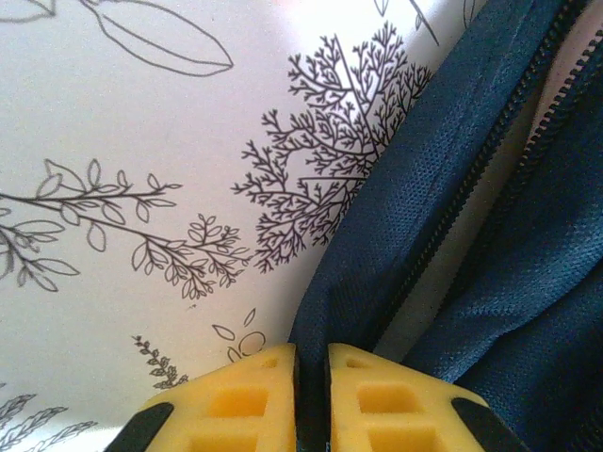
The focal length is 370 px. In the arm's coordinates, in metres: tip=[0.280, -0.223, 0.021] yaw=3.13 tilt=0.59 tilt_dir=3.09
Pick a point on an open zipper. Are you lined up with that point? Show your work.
Open zipper: at (471, 180)
Where the gripper would land: (311, 360)
Error right in the image ≈ 0.049 m
Error up in the image ≈ 0.040 m
Image right, in the arm's axes = (cos(yaw), sin(yaw)) = (cos(3.13), sin(3.13)) = (-1.000, 0.012)
Image up, in the arm's axes = (-sin(yaw), cos(yaw)) = (-0.012, -1.000)
Move = error right · image right + error up · image up = 0.049 · (-1.000, 0.012) + 0.040 · (-0.012, -1.000) = (-0.049, -0.039) m
New position = tip + move = (0.280, -0.223) + (-0.049, -0.039) = (0.231, -0.262) m
Distance to move = √((-0.049)² + (-0.039)²) = 0.063 m
Lined up (within 0.02 m)? 0.063 ≥ 0.02, so no
